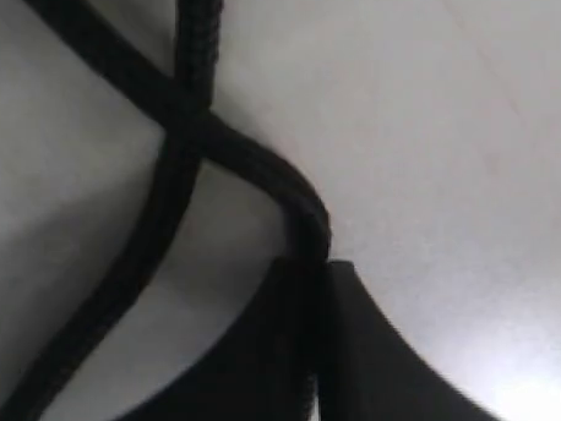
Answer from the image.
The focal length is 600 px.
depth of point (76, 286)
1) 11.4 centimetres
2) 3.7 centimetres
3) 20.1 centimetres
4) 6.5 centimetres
1) 11.4 centimetres
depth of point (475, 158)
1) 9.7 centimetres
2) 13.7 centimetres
2) 13.7 centimetres
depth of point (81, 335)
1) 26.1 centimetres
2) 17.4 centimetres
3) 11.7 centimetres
3) 11.7 centimetres
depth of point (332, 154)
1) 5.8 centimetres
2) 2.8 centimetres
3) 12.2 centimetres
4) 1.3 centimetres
3) 12.2 centimetres
